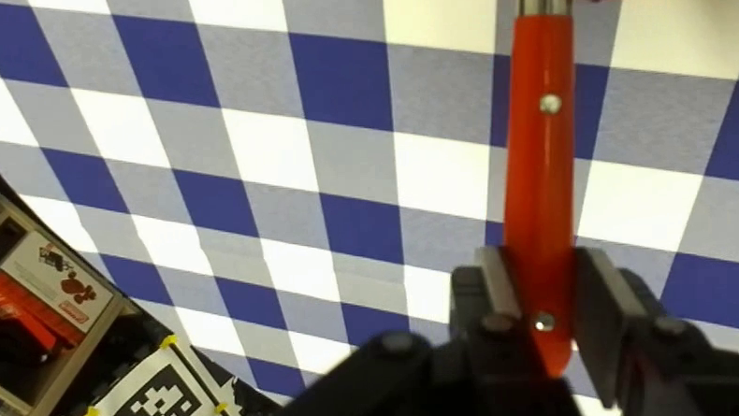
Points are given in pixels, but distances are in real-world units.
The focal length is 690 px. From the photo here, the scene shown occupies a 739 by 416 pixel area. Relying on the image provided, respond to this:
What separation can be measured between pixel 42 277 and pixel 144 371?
1.336ft

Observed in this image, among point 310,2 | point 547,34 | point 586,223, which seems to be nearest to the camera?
point 547,34

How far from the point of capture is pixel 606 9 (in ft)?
0.718

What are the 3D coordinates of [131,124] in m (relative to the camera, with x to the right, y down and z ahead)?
(-0.116, -0.041, 0.344)

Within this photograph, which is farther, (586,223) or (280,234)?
(280,234)

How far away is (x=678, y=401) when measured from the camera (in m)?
0.100

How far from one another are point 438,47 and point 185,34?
10.8 cm

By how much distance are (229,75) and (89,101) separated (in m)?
0.088

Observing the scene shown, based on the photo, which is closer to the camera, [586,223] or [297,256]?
[586,223]

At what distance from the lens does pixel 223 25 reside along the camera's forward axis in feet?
0.914

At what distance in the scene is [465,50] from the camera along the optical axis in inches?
9.76

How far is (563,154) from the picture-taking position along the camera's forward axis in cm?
15.4

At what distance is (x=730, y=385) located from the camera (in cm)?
10.1

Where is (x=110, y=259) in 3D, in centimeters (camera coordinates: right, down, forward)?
(-16.3, 3.3, 44.5)

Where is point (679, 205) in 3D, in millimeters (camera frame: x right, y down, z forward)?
(122, -1, 264)

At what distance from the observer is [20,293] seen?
1.837 m

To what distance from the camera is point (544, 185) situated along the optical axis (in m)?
0.153

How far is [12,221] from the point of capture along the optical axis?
1.841m

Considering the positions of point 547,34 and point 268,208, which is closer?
point 547,34

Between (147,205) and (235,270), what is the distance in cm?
6.2

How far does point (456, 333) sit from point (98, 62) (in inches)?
9.72

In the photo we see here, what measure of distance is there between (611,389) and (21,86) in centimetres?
32.5

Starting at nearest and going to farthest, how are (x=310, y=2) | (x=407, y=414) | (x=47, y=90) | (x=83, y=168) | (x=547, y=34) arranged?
(x=407, y=414), (x=547, y=34), (x=310, y=2), (x=47, y=90), (x=83, y=168)
